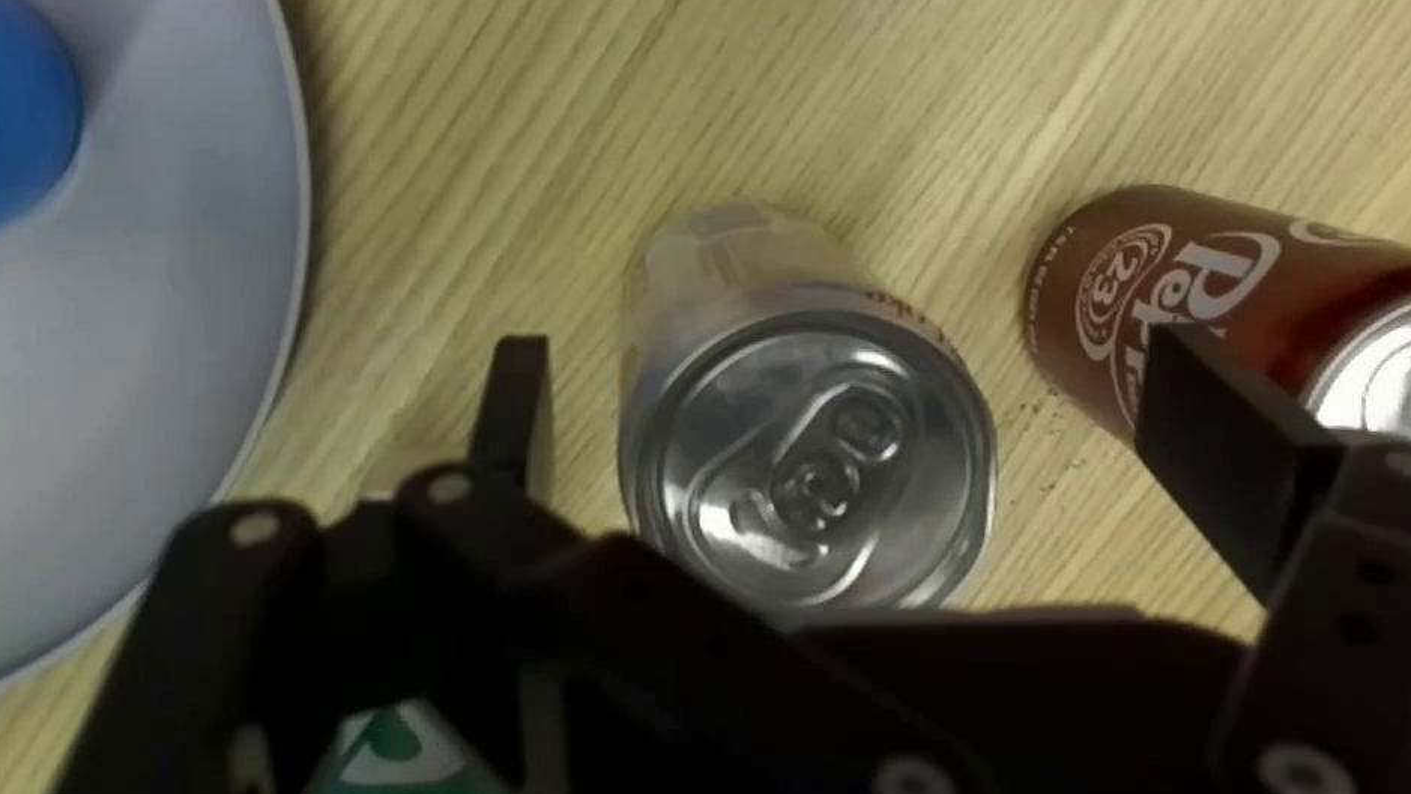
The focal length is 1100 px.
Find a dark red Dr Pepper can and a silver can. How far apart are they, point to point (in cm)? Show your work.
Dark red Dr Pepper can: at (1408, 339), depth ≈ 16.4 cm
Silver can: at (807, 444), depth ≈ 16.0 cm
Difference across the image ≈ 9.1 cm
Depth difference = 16.4 − 16.0 = 0.4 cm
Distance = √(difference across the image² + depth difference²) = √(9.1² + 0.4²) = 9.1 cm
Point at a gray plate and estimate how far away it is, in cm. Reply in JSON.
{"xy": [33, 399], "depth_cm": 25.9}
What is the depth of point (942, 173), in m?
0.261
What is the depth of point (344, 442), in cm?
26.9
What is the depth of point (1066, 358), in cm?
23.9
